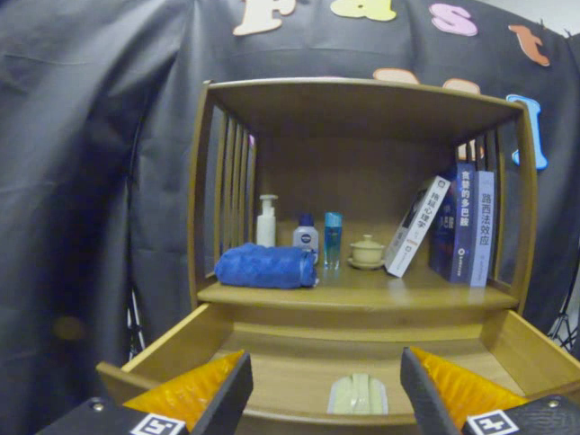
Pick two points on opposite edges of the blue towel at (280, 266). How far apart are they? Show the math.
True span ≈ 16.6 cm
Endpoints: (217, 262), (315, 269)
Apparent span = √((315 − 217)² + (269 − 262)²) = 98 px
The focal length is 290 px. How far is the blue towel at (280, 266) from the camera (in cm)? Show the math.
Depth = focal length × true span ÷ apparent span = 290 × 16.6 ÷ 98 = 49.1 cm
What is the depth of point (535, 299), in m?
0.863
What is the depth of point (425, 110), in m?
0.479
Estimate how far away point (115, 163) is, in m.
0.631
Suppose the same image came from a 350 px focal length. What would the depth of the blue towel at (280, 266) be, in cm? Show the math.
Depth = focal length × true span ÷ apparent span = 350 × 16.6 ÷ 98 = 59.3 cm
